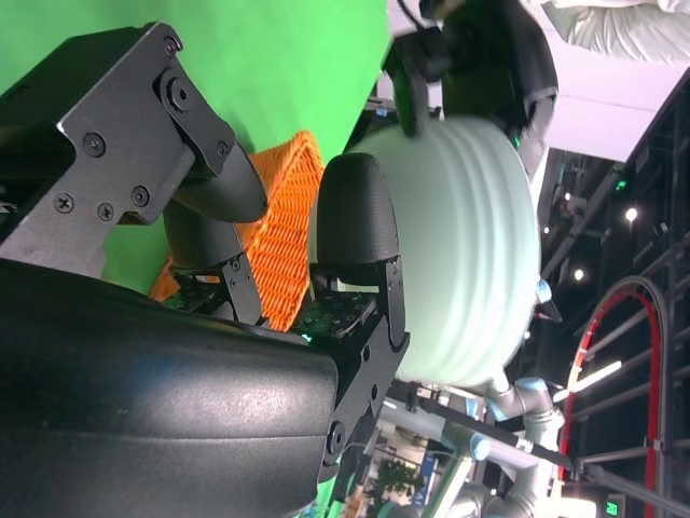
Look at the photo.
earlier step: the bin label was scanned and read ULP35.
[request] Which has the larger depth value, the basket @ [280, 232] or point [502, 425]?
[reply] point [502, 425]
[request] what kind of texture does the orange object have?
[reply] a woven, wicker-like texture
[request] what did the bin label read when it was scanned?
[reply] the bin label read ULP35.
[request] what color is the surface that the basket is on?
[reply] the basket is on a bright green surface.
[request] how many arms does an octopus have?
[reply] an octopus has eight arms.
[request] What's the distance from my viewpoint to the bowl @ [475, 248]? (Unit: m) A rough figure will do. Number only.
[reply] 0.22
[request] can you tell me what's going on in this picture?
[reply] a black robotic hand is in the foreground near an orange basket and a big pale, ridged, bowl-like object, with another dark gripper at the top and robot arms in the background.
